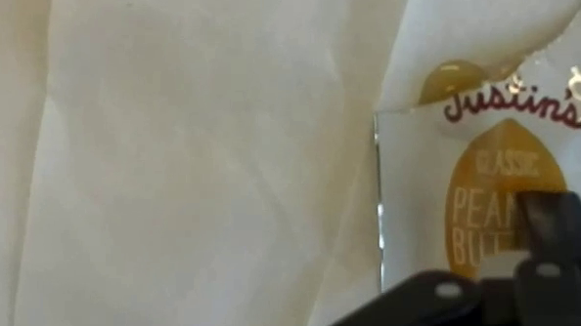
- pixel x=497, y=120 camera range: 15.7 cm.
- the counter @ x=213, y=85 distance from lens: 18.1 cm.
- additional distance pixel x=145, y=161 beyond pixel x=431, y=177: 2.6 cm.
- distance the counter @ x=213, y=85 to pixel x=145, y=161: 2.9 cm.
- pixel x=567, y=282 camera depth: 11.7 cm.
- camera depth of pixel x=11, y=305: 22.0 cm.
